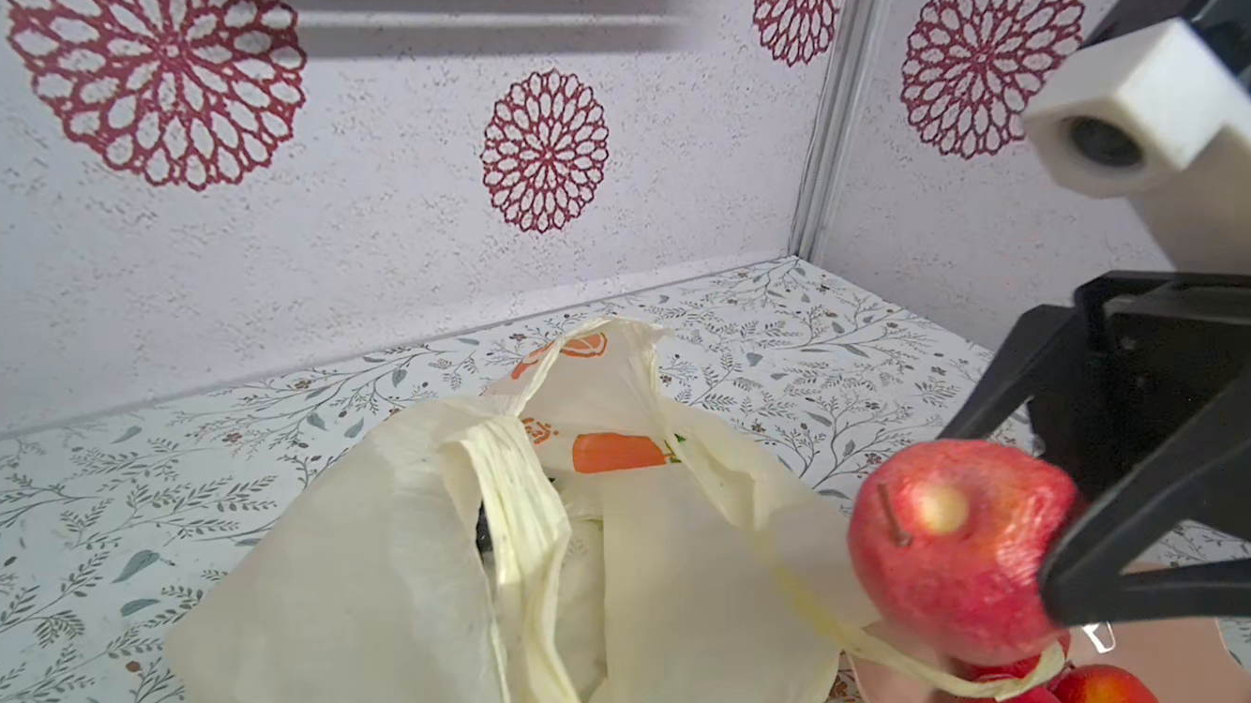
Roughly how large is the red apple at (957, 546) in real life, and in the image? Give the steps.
True size ≈ 5.3 cm
Edges: (944, 652), (971, 441)
Size in the image = √((971 - 944)² + (652 - 441)²) = 213 px
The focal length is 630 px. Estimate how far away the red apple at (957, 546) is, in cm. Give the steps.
Depth = focal length × true size / size in the image = 630 × 5.3 / 213 = 15.7 cm
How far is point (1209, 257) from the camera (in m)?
0.184
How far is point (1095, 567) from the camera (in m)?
0.146
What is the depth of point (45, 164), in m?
0.498
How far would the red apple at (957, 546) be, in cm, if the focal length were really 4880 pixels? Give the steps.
Depth = focal length × true size / size in the image = 4880 × 5.3 / 213 = 121.4 cm
